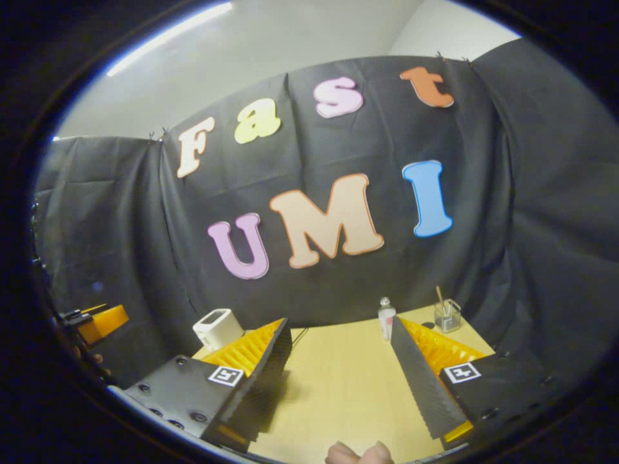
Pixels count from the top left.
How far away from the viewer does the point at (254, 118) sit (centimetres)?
It's roughly 79.7 cm from the lens.
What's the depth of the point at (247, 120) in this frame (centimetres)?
I'd estimate 80.4 cm.
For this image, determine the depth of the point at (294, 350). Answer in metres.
0.678 m from the camera.
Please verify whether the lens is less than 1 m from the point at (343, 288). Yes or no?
yes
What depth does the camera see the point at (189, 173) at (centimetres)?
Roughly 88.5 cm from the viewpoint.
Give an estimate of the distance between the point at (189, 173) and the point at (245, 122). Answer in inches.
Somewhere around 15.4 in.
